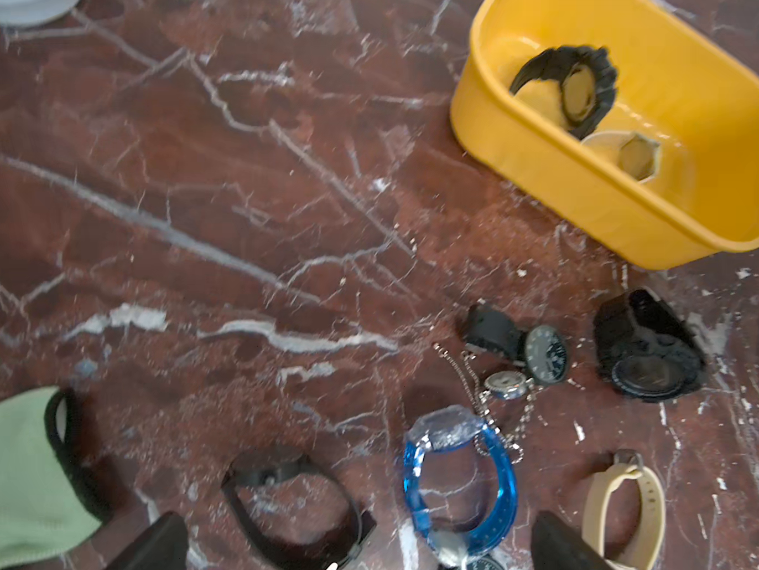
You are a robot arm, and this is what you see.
[request] The cream watch at (646, 550): how far above or below the gripper axis, as the wrist camera sees it in cm? Just the number. Use signs: + is down.
[reply] 14.1
[request] Tell me the sideways distance I'd have to cover to line up with the cream watch at (646, 550). I need it in cm. Just the number. Positive means right.
[reply] 18.2
[request] If I wanted my jaws lined up with the translucent blue plastic watch at (447, 427), how far would I slide sideways in cm? Just the number. Use signs: + is right.
[reply] 4.7
[request] Suppose you drive the end effector forward by 20 centimetres. Would you still come up short of the translucent blue plastic watch at (447, 427)? (Y/N)
[reply] N.
[request] Is the chunky black watch at (649, 356) rightward of where the gripper currently is? (Y/N)
[reply] Y.
[request] Distance from the jaw tips to the chunky black watch at (649, 356) along the approach axis in cm? Just the number.
[reply] 14.0
